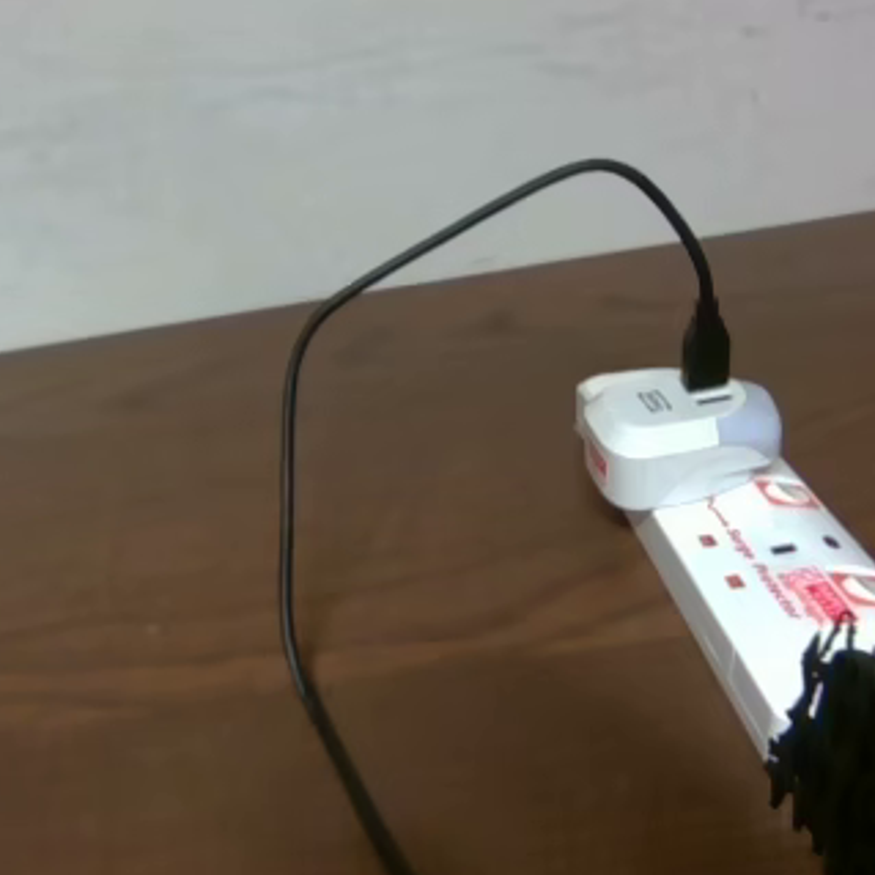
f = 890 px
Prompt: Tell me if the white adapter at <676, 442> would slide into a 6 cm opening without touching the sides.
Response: no

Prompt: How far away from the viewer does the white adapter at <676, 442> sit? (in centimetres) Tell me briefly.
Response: From where the picture was taken, the white adapter at <676, 442> is about 34.1 cm away.

